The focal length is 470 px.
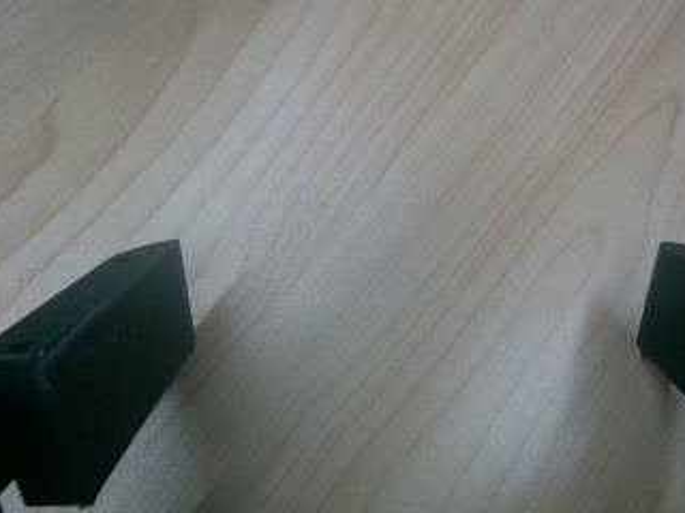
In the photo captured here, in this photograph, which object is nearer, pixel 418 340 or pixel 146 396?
pixel 146 396

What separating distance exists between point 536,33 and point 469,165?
57 mm

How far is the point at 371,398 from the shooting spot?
11.3 cm

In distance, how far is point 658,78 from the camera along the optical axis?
5.56 inches

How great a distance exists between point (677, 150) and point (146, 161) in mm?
157

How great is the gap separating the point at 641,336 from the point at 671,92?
0.276 ft

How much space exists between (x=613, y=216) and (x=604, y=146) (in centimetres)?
2.3

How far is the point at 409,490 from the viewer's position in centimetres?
10.5

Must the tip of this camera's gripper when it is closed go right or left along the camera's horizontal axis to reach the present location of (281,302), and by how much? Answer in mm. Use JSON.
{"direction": "left", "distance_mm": 34}

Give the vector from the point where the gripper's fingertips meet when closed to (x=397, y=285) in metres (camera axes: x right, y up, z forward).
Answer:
(-0.004, -0.006, 0.012)

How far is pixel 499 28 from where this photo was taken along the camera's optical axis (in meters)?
0.151

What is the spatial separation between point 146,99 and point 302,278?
0.251ft

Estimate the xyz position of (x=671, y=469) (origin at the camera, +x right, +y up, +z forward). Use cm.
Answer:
(7.8, -5.0, 10.4)

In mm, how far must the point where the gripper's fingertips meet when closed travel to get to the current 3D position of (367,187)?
33

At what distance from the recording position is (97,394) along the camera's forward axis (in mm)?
66

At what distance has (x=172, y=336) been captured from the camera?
86 mm

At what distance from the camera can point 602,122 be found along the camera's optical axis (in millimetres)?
136

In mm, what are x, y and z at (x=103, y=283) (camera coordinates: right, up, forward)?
(-37, -4, 74)

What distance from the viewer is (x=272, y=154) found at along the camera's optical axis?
0.137m

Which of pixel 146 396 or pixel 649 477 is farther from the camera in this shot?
pixel 649 477

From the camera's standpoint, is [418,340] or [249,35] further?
[249,35]

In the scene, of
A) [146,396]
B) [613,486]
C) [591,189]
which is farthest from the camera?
[591,189]

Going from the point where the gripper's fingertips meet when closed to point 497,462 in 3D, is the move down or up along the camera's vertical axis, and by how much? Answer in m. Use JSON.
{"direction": "down", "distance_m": 0.046}

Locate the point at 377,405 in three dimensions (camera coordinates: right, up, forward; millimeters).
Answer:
(9, -36, 112)

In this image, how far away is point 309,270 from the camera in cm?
12.5

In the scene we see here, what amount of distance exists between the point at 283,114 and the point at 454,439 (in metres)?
0.103

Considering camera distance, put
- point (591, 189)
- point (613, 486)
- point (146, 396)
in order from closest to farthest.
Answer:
point (146, 396), point (613, 486), point (591, 189)
